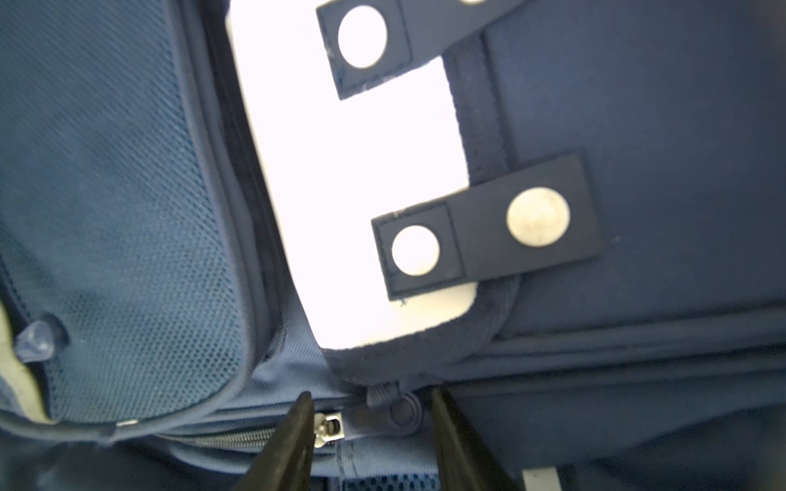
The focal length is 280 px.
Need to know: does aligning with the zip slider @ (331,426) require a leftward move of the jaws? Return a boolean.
True

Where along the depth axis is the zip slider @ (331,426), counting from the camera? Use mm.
The zip slider @ (331,426) sits about 77 millimetres away.

